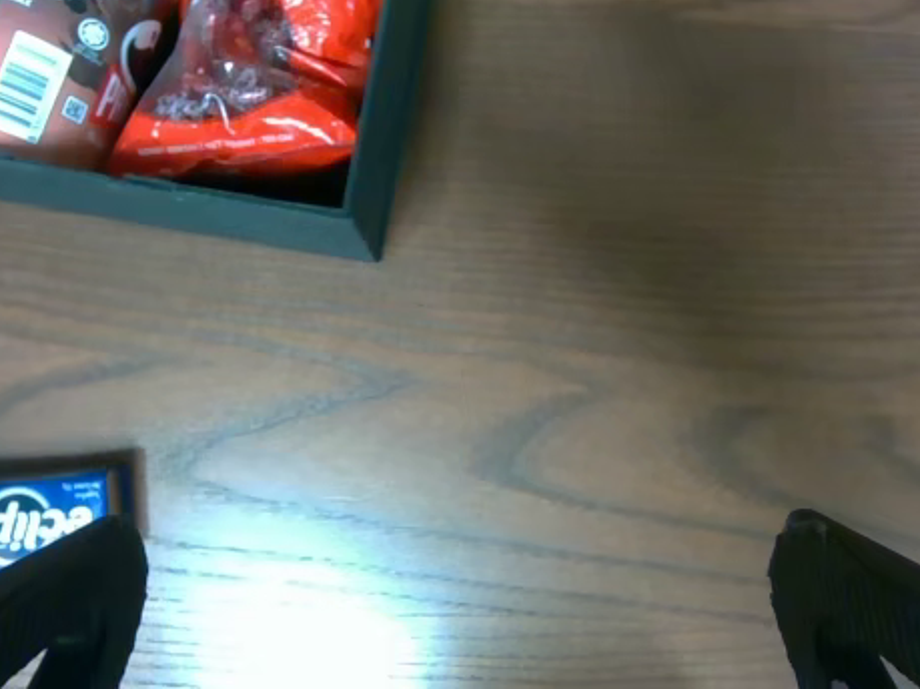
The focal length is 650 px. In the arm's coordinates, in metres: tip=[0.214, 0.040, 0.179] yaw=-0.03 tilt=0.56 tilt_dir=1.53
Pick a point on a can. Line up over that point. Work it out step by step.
Can: at (43, 65)
Going straight down, the gripper lands at: (450, 462)
Offset right in the picture ~ -0.150 m
Offset up in the picture ~ 0.147 m
Picture right, in the arm's axes = (cos(yaw), sin(yaw)) = (cos(-0.03), sin(-0.03)) = (1.000, -0.030)
Picture up, in the arm's axes = (-sin(yaw), cos(yaw)) = (0.030, 1.000)
Move = offset right * picture right + offset up * picture up = -0.150 * (1.000, -0.030) + 0.147 * (0.030, 1.000) = (-0.146, 0.151) m
New position = tip + move = (0.214, 0.040) + (-0.146, 0.151) = (0.068, 0.191) m
Distance to move = sqrt((-0.146)**2 + 0.151**2) = 0.210 m
Already lined up (within 0.02 m)? 0.210 >= 0.02, so no
